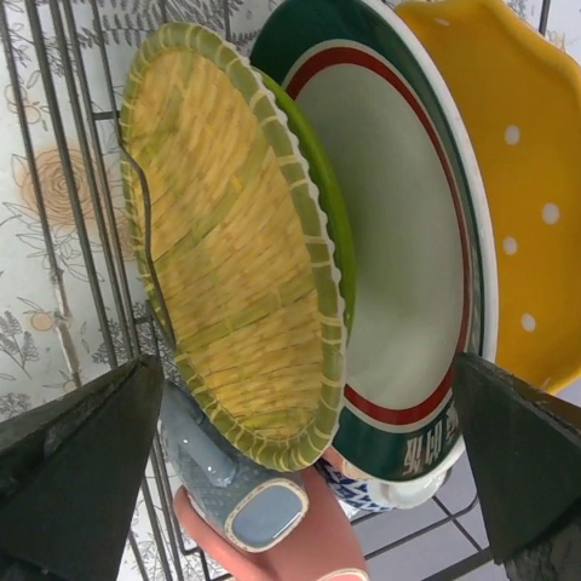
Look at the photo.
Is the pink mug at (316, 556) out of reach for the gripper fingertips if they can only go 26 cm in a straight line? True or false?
false
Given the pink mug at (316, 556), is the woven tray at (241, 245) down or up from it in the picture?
up
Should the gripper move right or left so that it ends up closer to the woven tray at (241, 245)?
left
